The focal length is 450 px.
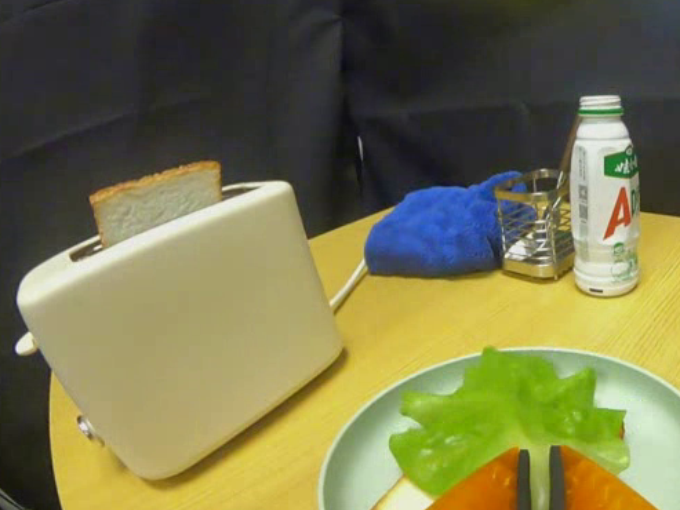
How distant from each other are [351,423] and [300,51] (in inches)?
41.02

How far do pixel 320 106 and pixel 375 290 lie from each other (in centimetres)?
75.5

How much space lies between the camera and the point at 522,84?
0.655m

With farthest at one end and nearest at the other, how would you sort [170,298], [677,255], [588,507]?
[677,255]
[170,298]
[588,507]

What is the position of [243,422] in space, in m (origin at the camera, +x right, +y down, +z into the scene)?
(-0.085, 0.138, 0.322)

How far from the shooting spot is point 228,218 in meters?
0.302

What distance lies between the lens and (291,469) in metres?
0.276

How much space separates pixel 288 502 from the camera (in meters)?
0.247

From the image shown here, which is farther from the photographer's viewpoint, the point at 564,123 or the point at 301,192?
the point at 301,192

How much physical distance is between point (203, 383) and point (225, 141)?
819 mm

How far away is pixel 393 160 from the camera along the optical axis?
104.4 centimetres

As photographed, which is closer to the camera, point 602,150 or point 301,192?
point 602,150

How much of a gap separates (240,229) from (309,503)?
0.202 m

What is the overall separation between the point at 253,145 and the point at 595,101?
2.798ft

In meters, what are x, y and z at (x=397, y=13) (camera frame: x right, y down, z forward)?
(0.063, -0.599, 0.862)

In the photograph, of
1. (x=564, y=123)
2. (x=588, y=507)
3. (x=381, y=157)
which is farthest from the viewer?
(x=381, y=157)

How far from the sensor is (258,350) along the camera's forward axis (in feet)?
1.077

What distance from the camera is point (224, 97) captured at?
3.185ft

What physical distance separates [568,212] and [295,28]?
0.921m

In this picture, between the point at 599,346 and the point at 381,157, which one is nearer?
the point at 599,346

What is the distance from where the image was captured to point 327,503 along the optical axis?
198mm

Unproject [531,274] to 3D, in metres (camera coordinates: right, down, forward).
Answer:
(0.197, 0.024, 0.437)

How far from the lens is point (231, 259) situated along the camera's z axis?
306 millimetres
